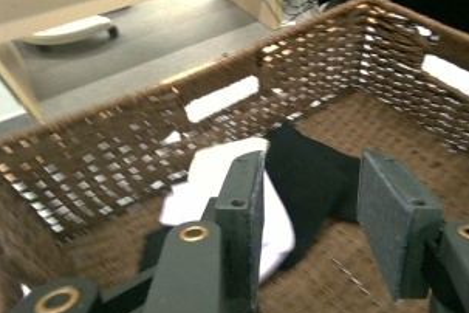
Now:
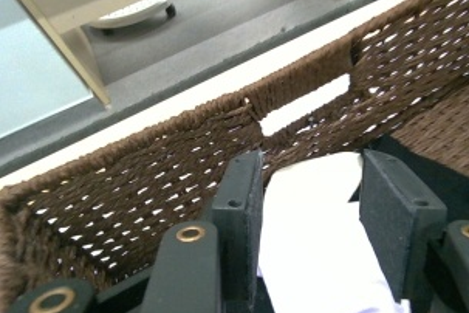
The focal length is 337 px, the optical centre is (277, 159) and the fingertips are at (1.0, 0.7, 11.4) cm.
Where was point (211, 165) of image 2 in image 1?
[145, 140]
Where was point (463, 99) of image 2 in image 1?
[349, 103]
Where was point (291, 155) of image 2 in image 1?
[212, 138]
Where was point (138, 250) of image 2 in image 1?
[80, 213]
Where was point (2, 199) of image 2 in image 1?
out of view
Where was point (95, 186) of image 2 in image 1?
[47, 148]
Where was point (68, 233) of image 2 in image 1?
[20, 189]
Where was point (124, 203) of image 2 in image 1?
[70, 167]
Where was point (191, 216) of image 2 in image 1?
[127, 184]
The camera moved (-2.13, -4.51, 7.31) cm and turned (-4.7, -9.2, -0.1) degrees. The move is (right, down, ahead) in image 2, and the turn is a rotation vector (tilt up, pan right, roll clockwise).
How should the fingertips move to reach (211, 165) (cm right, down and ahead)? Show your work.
In image 1: (145, 140)
Lens distortion: small
Corrected for the turn = (145, 140) rotated by (4.7, 9.2, 0.1) degrees = (204, 113)
Shift in y = 113 - 165 = -52 px
Pixels from centre = 113 - 159 = -46 px
Depth = (focal length × move down - pixels from centre × move ahead) / shift = (337 × (-4.51) - (-46) × 7.31) / (-52) = (-1519.87 - (-336.26)) / (-52) = -1183.61 / (-52) = 22.8 cm
Right of the camera = (x - centre x) × depth / focal length = (211 - 277) × 22.8 / 337 = -4.5 cm
Down from the camera = (y - centre y) × depth / focal length = (165 - 159) × 22.8 / 337 = 0.4 cm
From the fingertips = (right, down, depth) - fingertips = (-4.5, 0.4, 22.8) - (1.0, 0.7, 11.4) = (-5.5, -0.3, 11.4) cm
If I closed now, would that point be between the fingertips? no
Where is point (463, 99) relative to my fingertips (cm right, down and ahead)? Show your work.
In image 1: (349, 103)
Lens distortion: small
Corrected for the turn = (349, 103) rotated by (4.7, 9.2, 0.1) degrees = (410, 71)
Shift in x = 410 - 463 = -53 px
Pixels from centre = 410 - 277 = 133 px
Depth = (focal length × move right - pixels from centre × move ahead) / shift = (337 × (-2.13) - 133 × 7.31) / (-53) = (-717.81 - 972.23) / (-53) = -1690.04 / (-53) = 31.9 cm
Right of the camera = (x - centre x) × depth / focal length = (463 - 277) × 31.9 / 337 = 17.6 cm
Down from the camera = (y - centre y) × depth / focal length = (99 - 159) × 31.9 / 337 = -5.7 cm
From the fingertips = (right, down, depth) - fingertips = (17.6, -5.7, 31.9) - (1.0, 0.7, 11.4) = (16.6, -6.4, 20.5) cm
If I closed now, would that point be between the fingertips? no
